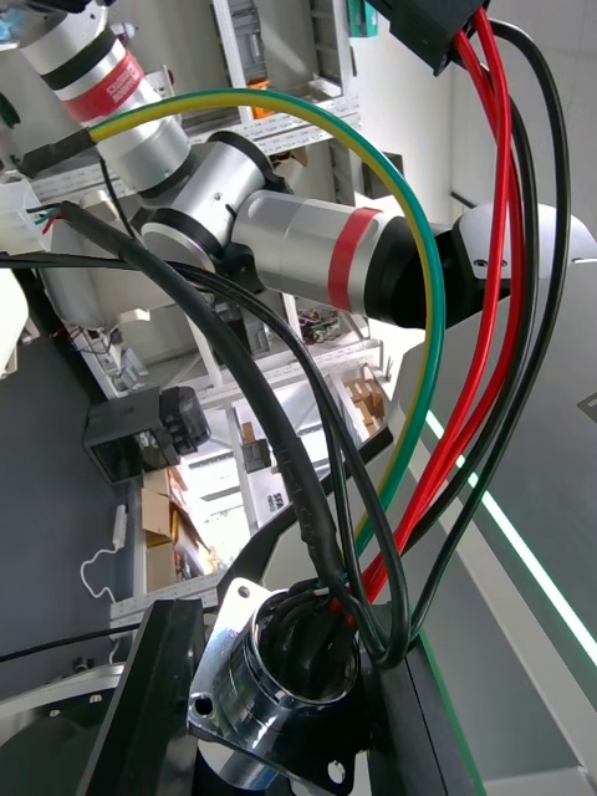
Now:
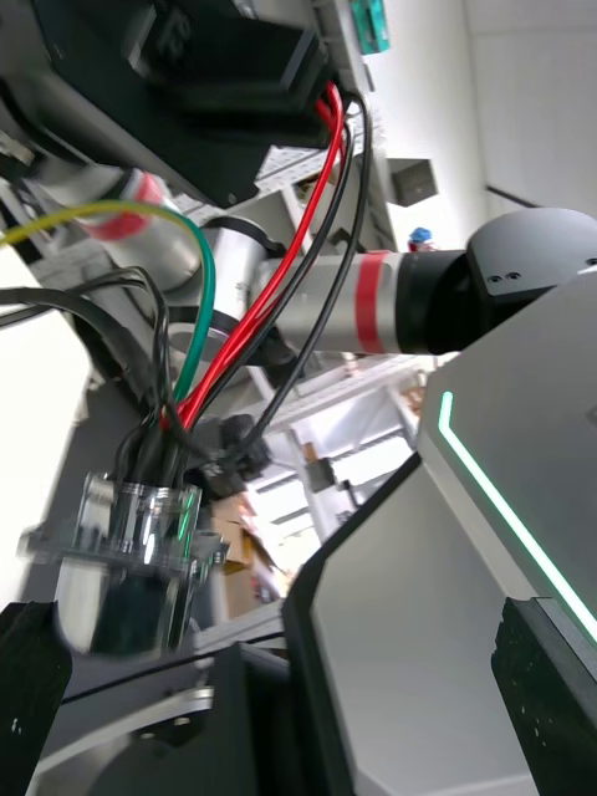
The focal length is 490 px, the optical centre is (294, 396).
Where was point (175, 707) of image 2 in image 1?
[86, 683]
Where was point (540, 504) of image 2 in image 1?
[526, 494]
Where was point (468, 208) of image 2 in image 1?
[431, 211]
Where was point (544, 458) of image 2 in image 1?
[532, 446]
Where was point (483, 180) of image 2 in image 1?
[448, 186]
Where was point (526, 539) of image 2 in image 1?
[509, 530]
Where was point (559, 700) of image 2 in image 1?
on the gripper
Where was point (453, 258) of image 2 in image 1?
[437, 237]
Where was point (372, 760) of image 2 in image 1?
hidden
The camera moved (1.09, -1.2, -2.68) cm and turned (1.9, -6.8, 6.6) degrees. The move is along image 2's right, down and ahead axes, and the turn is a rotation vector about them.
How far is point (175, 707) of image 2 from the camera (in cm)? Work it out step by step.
In image 1: (86, 683)
Lens distortion: small
Corrected for the turn = (86, 683) rotated by (-1.9, 6.8, -6.6) degrees = (182, 712)
Parallax in x = 182 - 175 = 7 px, too small to triangulate
Estimated depth ~ 33.2 cm
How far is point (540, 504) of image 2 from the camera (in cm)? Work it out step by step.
In image 1: (526, 494)
Lens distortion: small
Corrected for the turn = (526, 494) rotated by (-1.9, 6.8, -6.6) degrees = (615, 485)
Parallax in x = 615 - 540 = 75 px
Pixels from centre = 615 - 294 = 321 px
Depth = (focal length * move right - pixels from centre * move ahead) / parallax = (490 * 1.09 - 321 * (-2.68)) / 75 = (534.1 - (-860.28)) / 75 = 1394.38 / 75 = 18.6 cm
